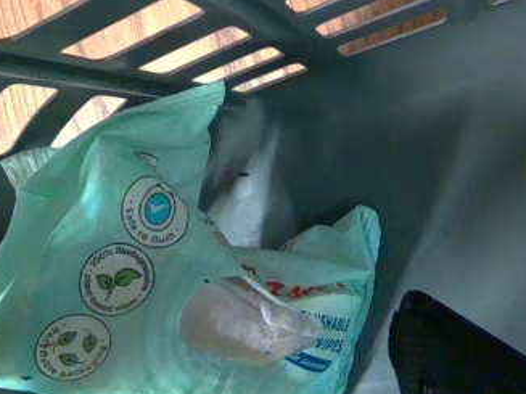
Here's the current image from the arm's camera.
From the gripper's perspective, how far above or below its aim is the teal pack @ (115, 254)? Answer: 10mm up.
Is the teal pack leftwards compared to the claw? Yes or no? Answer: Yes.
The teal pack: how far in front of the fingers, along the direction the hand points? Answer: 6mm.
